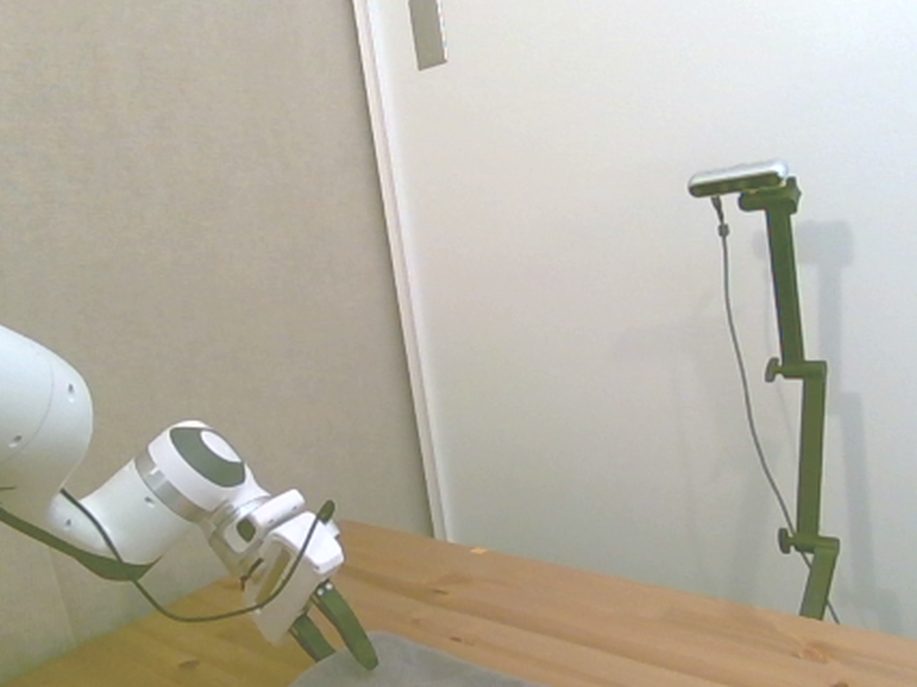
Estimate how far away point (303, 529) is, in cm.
87.9
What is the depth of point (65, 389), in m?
0.66
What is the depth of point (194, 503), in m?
0.86
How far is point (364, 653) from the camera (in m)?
0.89
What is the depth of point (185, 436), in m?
0.86
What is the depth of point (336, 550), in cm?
87.7
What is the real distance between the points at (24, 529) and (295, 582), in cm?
26.9
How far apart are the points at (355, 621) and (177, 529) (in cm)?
20.7
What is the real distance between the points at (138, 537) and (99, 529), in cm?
3.7
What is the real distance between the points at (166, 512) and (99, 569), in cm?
8.7
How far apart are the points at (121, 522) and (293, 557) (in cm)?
17.2
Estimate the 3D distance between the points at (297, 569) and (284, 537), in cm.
4.1
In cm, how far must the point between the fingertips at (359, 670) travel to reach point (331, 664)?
4.3
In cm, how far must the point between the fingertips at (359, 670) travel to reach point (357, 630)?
5.5
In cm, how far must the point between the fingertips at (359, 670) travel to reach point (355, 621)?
6.2
